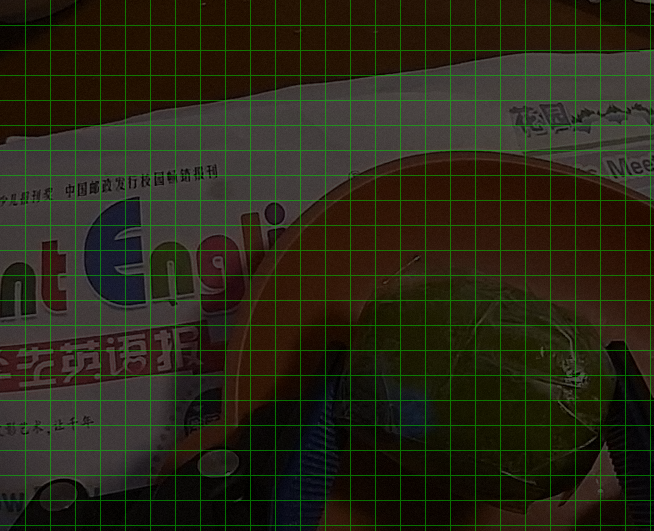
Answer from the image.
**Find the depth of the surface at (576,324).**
About 9.9 cm

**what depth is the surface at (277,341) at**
About 12.5 cm

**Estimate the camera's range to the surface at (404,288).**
About 10.9 cm

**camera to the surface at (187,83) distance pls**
About 18.0 cm

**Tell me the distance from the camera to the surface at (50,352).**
About 13.6 cm

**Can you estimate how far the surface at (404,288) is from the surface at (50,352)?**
About 9.5 cm

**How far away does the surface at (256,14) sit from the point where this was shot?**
About 19.5 cm

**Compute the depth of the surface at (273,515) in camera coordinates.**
About 7.7 cm

